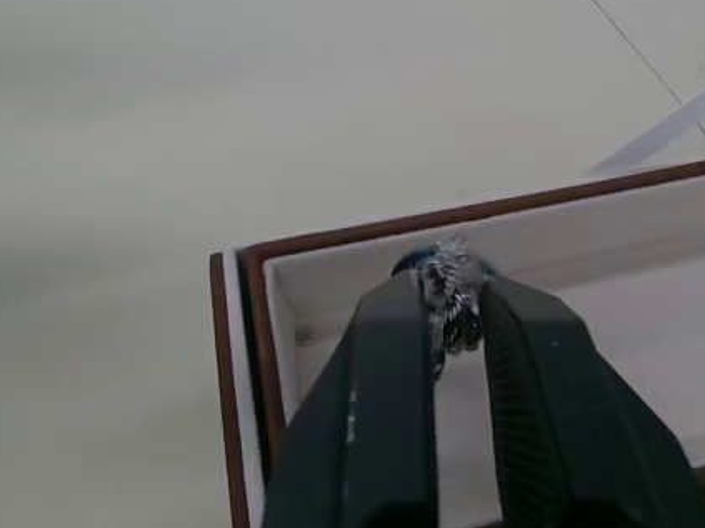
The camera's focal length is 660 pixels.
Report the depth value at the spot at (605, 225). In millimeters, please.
About 145mm.

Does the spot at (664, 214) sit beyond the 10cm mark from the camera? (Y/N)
Y.

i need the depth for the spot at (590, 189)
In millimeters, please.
About 139mm.

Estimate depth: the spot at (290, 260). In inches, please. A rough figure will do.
About 6in.

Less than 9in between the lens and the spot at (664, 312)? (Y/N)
Y.

